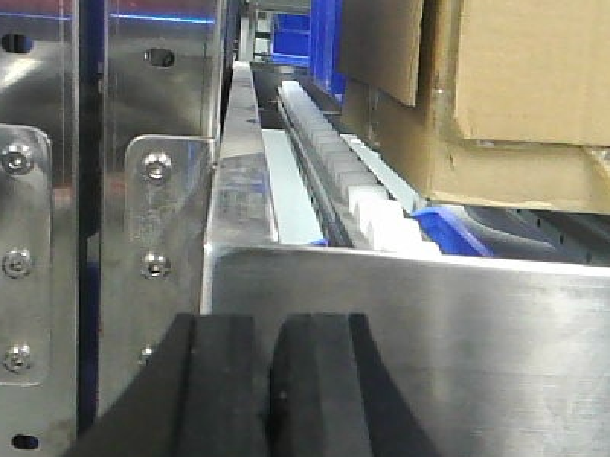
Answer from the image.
Question: Need depth of the spot at pixel (348, 291) from the camera. Tell me briefly.
Answer: Around 22.2 cm.

Question: Need depth of the spot at pixel (215, 448) from the camera. Tell me briefly.
Answer: Around 8.2 cm.

Question: Need depth of the spot at pixel (455, 125) from the camera. Tell me briefly.
Answer: Around 38.6 cm.

Question: Need depth of the spot at pixel (226, 15) from the camera. Tell me briefly.
Answer: Around 31.2 cm.

Question: Need depth of the spot at pixel (418, 38) from the camera. Tell me briefly.
Answer: Around 39.6 cm.

Question: Need depth of the spot at pixel (116, 197) from the camera. Tell me briefly.
Answer: Around 32.4 cm.

